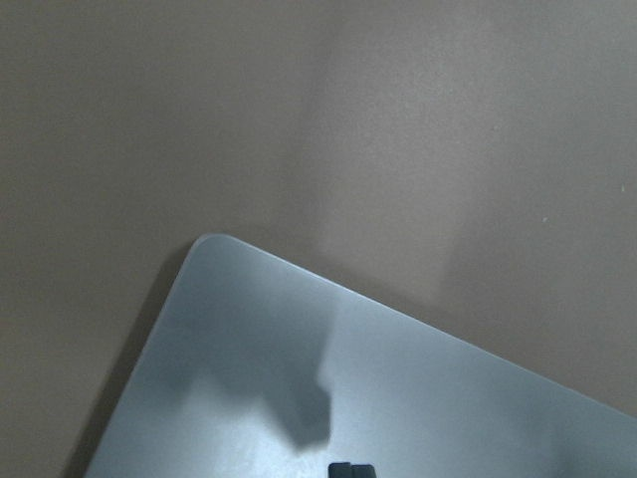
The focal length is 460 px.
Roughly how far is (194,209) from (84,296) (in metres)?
0.048

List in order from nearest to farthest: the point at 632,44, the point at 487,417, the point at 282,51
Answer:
the point at 282,51 < the point at 487,417 < the point at 632,44

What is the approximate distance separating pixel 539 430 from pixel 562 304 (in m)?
0.060

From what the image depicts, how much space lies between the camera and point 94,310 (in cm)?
16.3

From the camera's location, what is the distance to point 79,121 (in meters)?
0.159

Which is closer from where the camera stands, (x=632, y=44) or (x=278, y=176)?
(x=278, y=176)

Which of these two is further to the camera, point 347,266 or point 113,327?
point 347,266

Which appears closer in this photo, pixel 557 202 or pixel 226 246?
pixel 226 246

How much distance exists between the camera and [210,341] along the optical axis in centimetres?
16.9

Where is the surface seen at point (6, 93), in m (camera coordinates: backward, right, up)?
(-0.152, -0.103, 0.049)

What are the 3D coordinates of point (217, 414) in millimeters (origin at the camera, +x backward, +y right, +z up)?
(-170, -37, -64)

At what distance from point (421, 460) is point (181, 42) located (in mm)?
192

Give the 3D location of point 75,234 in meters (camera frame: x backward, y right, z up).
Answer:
(-0.160, -0.084, 0.003)

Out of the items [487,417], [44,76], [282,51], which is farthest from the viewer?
[487,417]

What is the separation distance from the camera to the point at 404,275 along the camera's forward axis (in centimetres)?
19.8

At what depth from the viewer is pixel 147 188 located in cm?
16.6

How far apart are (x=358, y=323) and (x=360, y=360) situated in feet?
0.051

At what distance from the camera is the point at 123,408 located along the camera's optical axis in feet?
0.528

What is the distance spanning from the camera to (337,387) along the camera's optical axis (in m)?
0.184

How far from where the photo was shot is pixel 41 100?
155 millimetres

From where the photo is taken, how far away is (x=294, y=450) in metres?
0.179

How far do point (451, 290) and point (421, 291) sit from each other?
15mm
